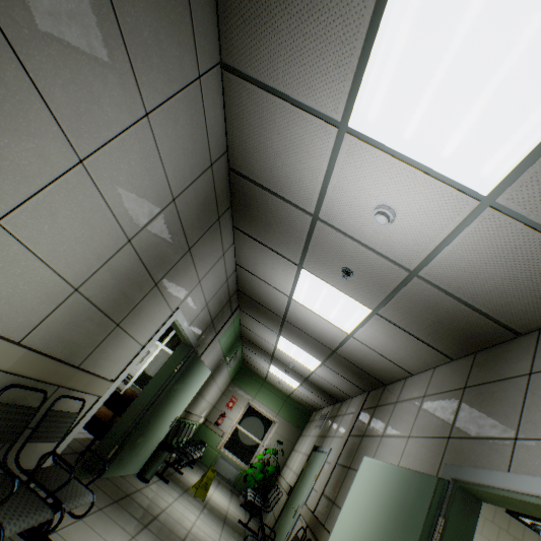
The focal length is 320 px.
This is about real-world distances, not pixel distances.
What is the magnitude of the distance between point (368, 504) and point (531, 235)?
2.79 meters

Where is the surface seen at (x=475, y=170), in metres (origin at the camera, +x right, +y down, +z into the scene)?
(1.17, -0.57, 1.77)

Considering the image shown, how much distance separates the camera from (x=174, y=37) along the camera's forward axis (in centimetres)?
184

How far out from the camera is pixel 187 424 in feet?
29.2

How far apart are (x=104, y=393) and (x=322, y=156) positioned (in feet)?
10.3

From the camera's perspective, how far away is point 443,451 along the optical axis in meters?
2.76

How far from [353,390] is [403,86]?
6.01m

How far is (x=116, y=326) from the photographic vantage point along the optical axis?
10.00 ft

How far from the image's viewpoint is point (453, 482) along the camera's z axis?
2.40m

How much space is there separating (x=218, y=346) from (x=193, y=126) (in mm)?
5435

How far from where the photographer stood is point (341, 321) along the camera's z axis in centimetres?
436

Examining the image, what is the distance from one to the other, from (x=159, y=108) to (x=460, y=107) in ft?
5.68

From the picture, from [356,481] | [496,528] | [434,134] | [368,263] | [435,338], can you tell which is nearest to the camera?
[434,134]

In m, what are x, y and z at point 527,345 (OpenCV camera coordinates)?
(2.03, 0.59, 2.45)

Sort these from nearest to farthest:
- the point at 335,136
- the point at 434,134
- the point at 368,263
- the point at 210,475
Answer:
the point at 434,134 → the point at 335,136 → the point at 368,263 → the point at 210,475

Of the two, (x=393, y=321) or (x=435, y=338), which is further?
(x=393, y=321)

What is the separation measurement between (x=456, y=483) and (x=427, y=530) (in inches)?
14.9

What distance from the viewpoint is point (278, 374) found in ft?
31.7

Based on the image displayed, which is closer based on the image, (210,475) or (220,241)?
(220,241)

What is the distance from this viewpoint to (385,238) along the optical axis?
8.61ft

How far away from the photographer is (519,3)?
3.87 feet

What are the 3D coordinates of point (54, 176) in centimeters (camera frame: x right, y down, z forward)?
(-110, -48, 172)

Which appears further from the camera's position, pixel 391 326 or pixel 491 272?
pixel 391 326
